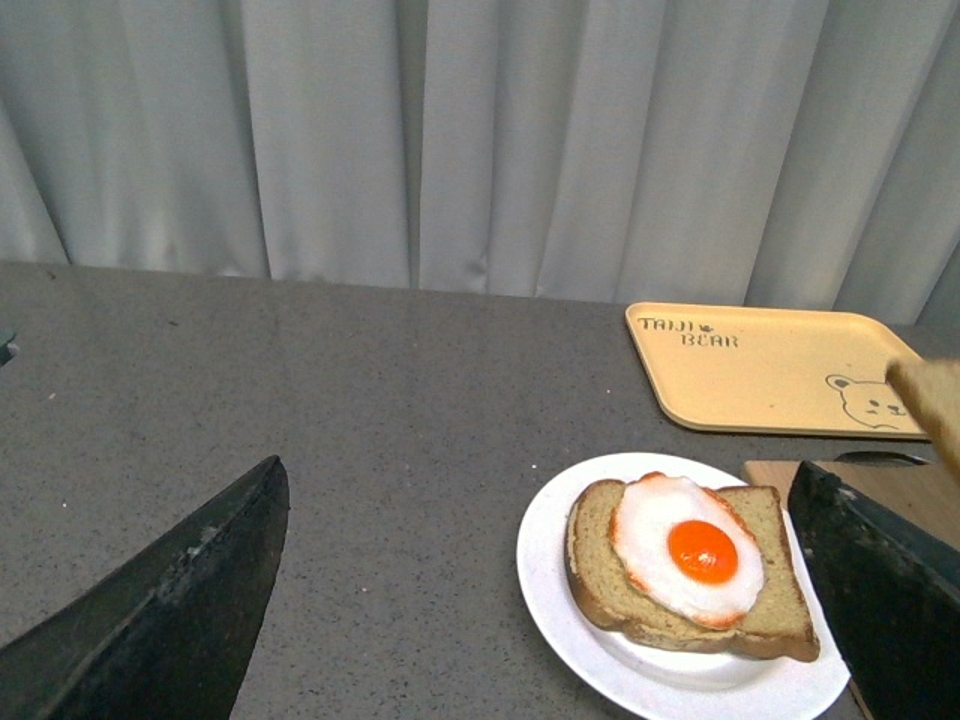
Input: Give the straight-line distance between the plate near x=563, y=587 and the tool tip.
[a] 6.2cm
[b] 13.5cm
[c] 29.2cm
Output: c
